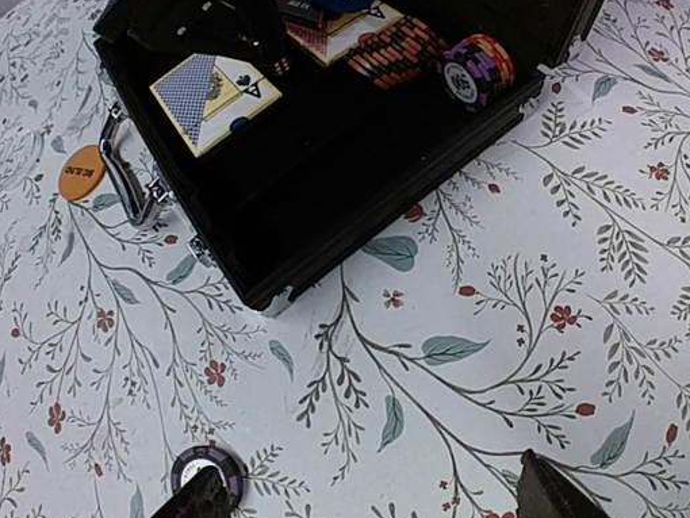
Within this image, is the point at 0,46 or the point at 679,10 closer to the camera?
the point at 679,10

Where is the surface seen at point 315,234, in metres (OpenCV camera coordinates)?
(-0.016, -0.013, 0.247)

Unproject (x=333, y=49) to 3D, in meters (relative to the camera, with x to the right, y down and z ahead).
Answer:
(-0.008, -0.133, 0.272)

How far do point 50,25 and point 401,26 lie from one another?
462 mm

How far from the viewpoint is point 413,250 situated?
0.240 metres

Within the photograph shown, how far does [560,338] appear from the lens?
0.208 metres

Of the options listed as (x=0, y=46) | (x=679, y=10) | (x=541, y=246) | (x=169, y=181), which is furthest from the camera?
(x=0, y=46)

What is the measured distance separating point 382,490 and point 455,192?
0.524ft

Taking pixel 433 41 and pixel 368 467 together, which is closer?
pixel 368 467

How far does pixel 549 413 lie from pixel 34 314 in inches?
12.99

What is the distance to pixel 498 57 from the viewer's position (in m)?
0.225

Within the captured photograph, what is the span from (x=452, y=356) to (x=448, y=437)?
4.0 centimetres

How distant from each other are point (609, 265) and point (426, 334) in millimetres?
104

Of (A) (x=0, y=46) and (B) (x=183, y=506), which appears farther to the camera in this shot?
(A) (x=0, y=46)

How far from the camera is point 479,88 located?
231 millimetres

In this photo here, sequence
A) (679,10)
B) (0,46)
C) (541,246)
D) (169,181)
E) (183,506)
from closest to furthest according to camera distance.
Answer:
(183,506)
(541,246)
(169,181)
(679,10)
(0,46)

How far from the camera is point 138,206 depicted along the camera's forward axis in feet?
0.934

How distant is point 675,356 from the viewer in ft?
0.623

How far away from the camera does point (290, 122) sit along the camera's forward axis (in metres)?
0.263

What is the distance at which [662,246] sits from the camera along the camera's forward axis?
0.211 m

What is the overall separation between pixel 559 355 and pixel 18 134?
479mm

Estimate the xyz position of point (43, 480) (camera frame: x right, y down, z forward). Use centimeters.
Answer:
(-19.5, 14.2, 23.1)

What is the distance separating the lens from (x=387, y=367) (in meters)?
0.220
